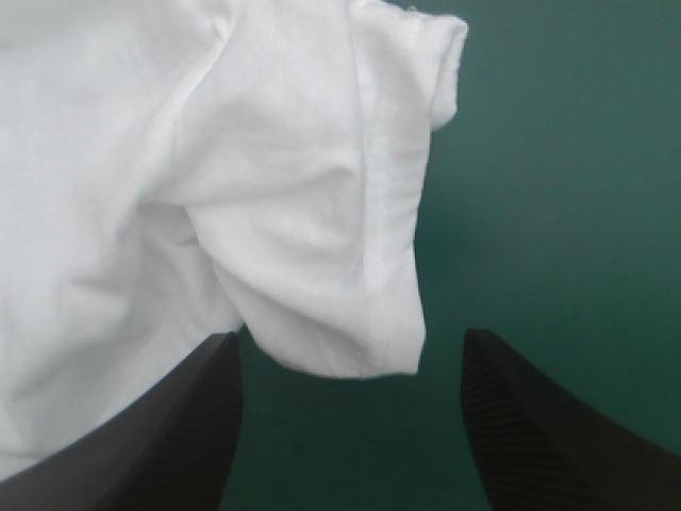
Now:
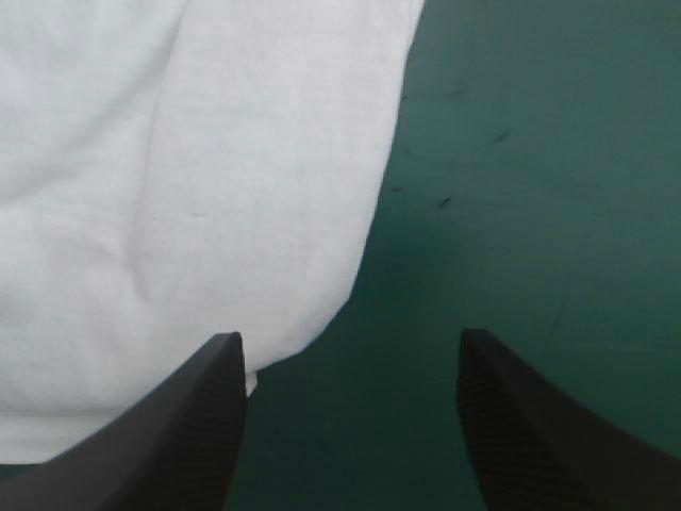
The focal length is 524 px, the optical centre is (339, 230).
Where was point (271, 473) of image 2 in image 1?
out of view
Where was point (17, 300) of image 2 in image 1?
out of view
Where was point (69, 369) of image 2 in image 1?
out of view
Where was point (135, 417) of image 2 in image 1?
on the gripper
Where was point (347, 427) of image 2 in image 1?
out of view
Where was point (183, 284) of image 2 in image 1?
out of view
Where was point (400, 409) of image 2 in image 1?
out of view
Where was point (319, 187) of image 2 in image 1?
hidden
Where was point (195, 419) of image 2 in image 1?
on the gripper
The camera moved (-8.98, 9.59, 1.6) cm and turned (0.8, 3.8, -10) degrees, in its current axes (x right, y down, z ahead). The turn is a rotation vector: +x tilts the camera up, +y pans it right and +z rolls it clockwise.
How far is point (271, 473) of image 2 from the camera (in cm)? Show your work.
Same point in image 1: out of view, so can't triangulate
Depth by eye ≈ 21.7 cm
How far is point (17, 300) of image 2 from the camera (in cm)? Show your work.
Same point in image 1: out of view, so can't triangulate
Depth by eye ≈ 20.1 cm
